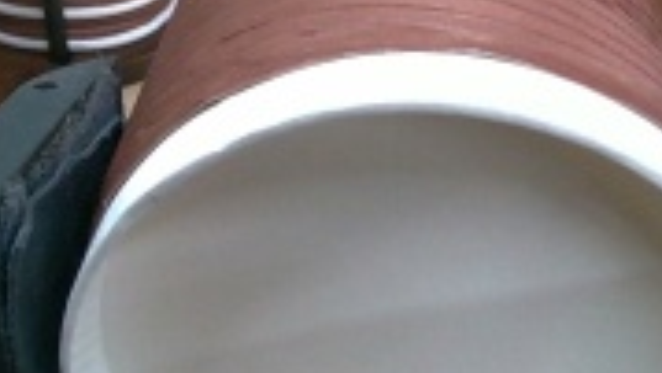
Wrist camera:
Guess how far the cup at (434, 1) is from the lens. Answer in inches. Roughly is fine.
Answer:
3in
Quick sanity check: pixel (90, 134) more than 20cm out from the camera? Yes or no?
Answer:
no
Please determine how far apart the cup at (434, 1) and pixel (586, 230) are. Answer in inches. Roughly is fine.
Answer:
1in
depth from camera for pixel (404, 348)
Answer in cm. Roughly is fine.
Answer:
8cm
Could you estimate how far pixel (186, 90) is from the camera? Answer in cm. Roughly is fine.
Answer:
8cm
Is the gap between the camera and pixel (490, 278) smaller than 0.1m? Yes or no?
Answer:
yes
